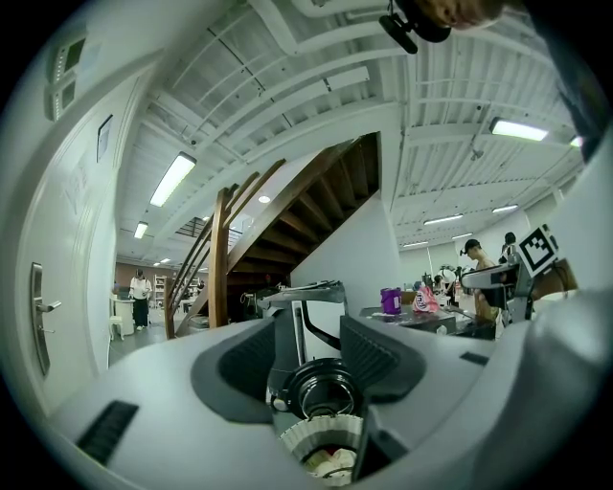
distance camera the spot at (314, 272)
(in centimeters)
238.4 cm
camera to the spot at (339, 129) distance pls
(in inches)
40.4 in
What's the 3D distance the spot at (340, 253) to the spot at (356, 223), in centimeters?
54.9 cm
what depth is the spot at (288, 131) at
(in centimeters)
117.0 cm
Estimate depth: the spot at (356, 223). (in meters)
2.237 m
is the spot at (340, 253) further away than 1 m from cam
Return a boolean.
true
